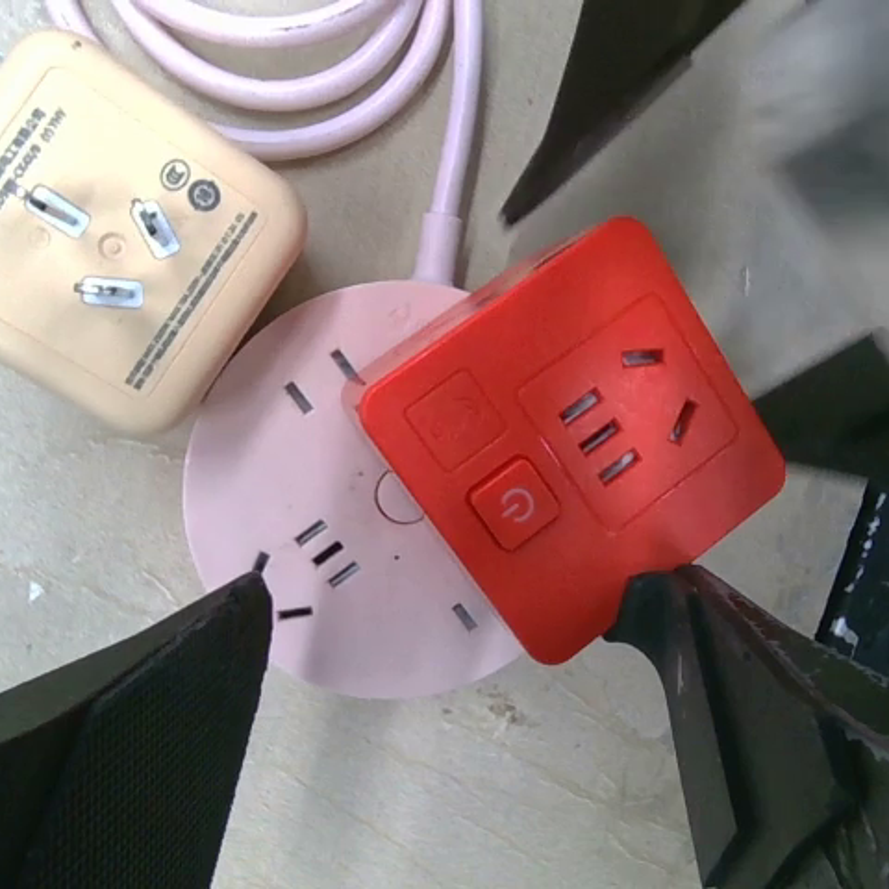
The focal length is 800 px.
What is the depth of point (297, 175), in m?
0.20
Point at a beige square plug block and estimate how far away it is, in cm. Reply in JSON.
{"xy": [91, 241], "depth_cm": 14.0}
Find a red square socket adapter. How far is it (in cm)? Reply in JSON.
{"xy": [560, 425], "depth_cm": 13.2}
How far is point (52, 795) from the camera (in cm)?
7.8
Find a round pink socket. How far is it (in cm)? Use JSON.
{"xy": [391, 630], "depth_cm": 16.5}
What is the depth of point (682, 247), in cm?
23.0
